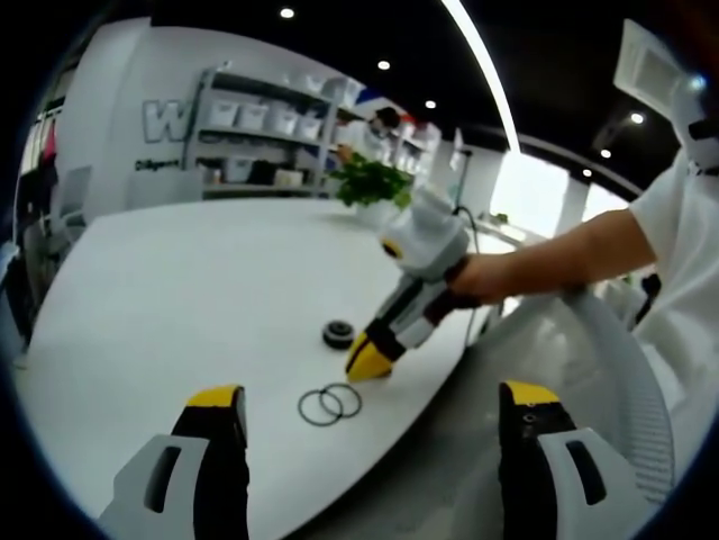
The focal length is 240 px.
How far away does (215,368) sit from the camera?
213 mm

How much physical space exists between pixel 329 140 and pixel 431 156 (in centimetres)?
275.7

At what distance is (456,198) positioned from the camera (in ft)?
6.901

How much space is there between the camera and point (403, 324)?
21.0 centimetres

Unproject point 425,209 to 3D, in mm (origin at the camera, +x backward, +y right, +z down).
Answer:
(-193, 50, -56)

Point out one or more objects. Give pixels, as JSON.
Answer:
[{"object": "rings", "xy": [329, 403]}]

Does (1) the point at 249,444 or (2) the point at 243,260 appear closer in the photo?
(1) the point at 249,444

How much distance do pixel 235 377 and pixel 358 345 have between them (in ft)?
0.470

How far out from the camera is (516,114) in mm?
3065

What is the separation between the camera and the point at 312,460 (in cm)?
15.5

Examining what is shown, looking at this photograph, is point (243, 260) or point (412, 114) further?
point (412, 114)

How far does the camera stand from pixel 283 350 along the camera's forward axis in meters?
0.272

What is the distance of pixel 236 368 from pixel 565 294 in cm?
42.4

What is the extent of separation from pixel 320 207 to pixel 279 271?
2.777 feet

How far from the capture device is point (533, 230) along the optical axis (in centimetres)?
411.5

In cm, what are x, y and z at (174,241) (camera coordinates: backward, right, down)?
(-47.5, -50.8, -9.2)

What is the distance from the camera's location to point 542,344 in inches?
8.71
